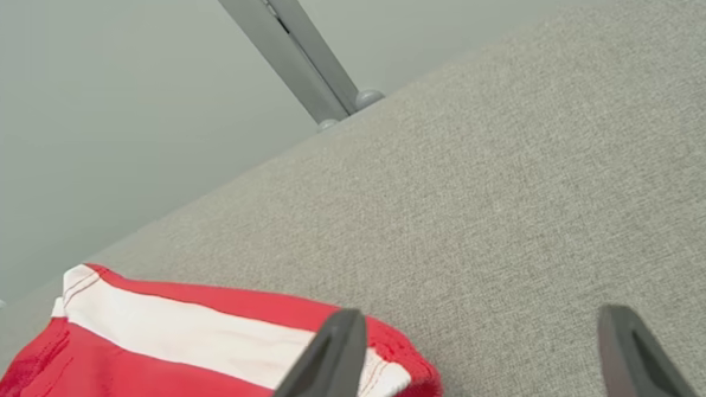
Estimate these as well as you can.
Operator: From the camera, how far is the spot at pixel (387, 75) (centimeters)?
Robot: about 73.7 cm
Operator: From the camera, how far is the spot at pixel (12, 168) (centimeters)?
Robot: about 82.3 cm
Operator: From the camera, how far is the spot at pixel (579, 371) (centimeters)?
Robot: about 19.0 cm
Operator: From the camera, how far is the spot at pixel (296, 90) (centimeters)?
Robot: about 74.4 cm
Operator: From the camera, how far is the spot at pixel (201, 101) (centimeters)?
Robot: about 75.6 cm
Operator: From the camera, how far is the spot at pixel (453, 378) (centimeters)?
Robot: about 21.7 cm
